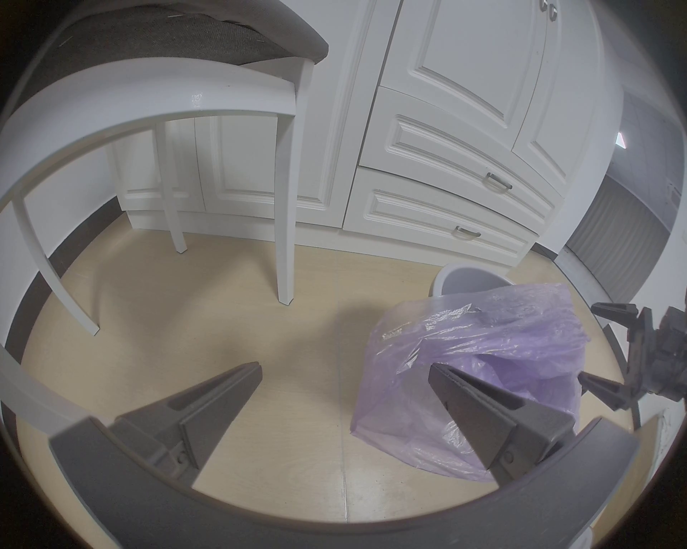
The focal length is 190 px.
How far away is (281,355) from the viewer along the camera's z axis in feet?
1.041

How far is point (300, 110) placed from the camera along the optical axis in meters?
0.167

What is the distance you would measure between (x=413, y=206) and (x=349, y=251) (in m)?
0.237

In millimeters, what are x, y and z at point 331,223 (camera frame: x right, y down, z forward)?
(-34, -143, 505)

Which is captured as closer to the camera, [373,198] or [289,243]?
[289,243]

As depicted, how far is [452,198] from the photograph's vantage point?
0.448 m

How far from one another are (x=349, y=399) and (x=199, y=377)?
0.268 metres

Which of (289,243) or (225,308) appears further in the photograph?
(225,308)

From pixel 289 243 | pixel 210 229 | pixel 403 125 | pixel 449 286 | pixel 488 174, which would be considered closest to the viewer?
pixel 449 286

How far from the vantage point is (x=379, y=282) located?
1.698 feet

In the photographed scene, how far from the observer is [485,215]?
47.9cm

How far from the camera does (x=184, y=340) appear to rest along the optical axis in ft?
0.927

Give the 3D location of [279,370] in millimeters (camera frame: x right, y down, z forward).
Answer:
(-113, 169, 297)

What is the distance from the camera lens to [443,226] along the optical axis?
0.515m

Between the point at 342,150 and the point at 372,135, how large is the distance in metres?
0.074

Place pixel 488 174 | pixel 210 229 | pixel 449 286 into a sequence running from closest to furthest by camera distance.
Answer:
pixel 449 286 → pixel 488 174 → pixel 210 229

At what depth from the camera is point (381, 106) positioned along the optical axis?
29.9 centimetres

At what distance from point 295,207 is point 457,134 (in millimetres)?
416

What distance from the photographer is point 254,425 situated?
0.221 meters

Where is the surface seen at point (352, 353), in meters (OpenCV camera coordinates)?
(0.019, 0.155, 0.350)

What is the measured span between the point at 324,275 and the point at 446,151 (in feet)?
1.453

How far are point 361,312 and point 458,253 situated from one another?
445 millimetres

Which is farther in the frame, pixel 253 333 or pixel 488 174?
pixel 488 174
